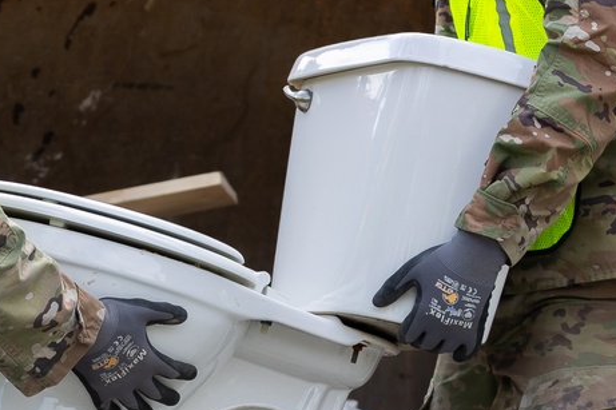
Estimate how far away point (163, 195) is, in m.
7.962
